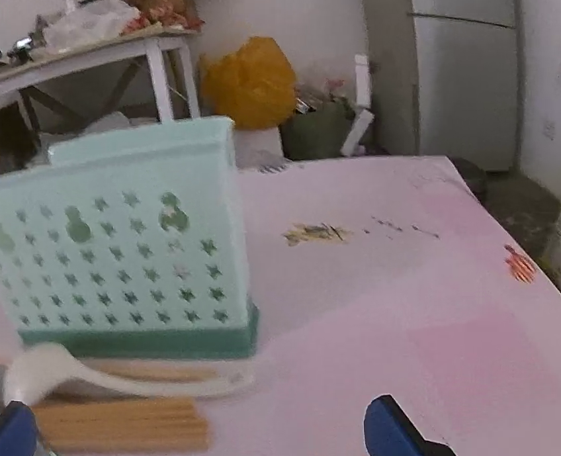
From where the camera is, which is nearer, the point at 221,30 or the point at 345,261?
the point at 345,261

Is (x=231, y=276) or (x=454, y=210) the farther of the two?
(x=454, y=210)

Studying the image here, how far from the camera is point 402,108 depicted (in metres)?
1.851

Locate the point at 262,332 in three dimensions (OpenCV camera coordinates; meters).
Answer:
(-0.012, 0.075, 0.289)

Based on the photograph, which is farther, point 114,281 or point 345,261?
point 345,261

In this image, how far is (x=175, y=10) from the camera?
1.643m

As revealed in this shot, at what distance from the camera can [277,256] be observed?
38.1cm

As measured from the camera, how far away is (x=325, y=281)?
343 mm

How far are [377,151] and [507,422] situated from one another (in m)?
2.083

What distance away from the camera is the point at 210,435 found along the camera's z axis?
0.210 metres

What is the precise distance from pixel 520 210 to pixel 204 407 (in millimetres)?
1734

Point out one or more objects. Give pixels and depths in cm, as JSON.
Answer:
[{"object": "table", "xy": [401, 319], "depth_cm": 29.5}]

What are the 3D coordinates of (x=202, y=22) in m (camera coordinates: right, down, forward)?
(-0.346, -1.078, 1.908)

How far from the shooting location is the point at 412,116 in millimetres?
1781

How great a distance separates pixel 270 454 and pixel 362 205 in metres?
0.326

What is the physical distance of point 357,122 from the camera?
2.080m

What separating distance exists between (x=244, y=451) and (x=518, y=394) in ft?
0.601

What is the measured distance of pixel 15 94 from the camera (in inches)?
70.57
